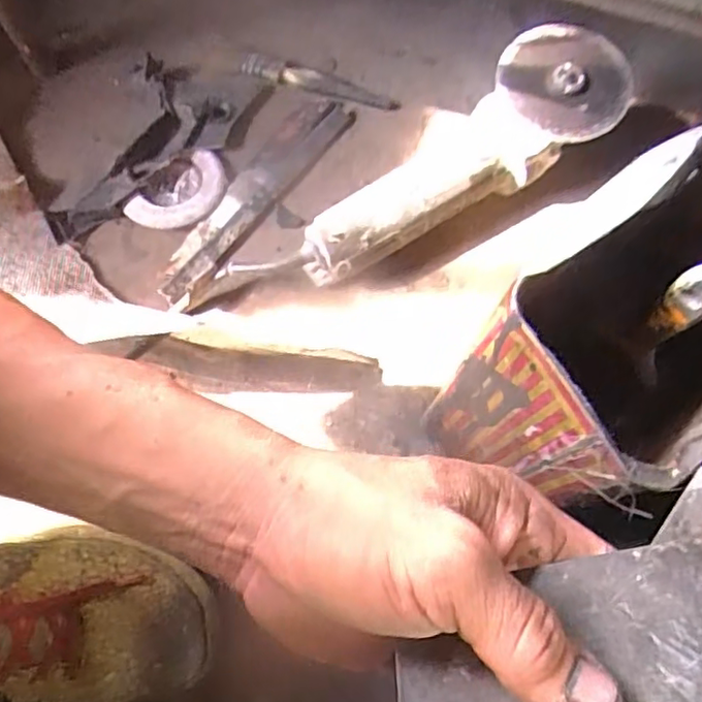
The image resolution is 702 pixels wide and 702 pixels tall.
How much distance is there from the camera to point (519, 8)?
0.538m

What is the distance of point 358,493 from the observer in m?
0.183

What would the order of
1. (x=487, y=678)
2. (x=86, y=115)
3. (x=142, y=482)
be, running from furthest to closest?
(x=86, y=115) → (x=142, y=482) → (x=487, y=678)

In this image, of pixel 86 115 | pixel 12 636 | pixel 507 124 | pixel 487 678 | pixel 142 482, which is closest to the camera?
pixel 487 678

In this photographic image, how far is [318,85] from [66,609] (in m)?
0.469

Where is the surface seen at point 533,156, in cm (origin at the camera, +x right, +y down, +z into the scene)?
(14.3, -15.3, 51.1)

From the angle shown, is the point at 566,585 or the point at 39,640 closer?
the point at 566,585

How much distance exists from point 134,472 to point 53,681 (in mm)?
269

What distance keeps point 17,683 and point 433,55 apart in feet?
1.912

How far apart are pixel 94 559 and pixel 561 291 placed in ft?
1.148

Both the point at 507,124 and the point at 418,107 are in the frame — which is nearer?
the point at 507,124

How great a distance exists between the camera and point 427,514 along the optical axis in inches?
6.96

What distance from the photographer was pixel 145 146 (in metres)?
0.553

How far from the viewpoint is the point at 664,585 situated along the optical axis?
0.640ft

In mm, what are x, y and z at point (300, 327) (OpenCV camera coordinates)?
(-42, -19, 542)

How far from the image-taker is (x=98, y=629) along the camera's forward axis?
1.343 feet

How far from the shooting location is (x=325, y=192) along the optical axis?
56.1cm

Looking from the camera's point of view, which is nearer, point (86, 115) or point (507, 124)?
point (507, 124)

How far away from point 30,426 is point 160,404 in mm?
49

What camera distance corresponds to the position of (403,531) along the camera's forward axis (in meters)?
0.174

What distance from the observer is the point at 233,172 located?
1.919 feet

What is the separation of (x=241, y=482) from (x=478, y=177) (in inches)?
15.30

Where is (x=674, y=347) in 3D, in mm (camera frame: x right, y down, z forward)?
(205, -2, 413)
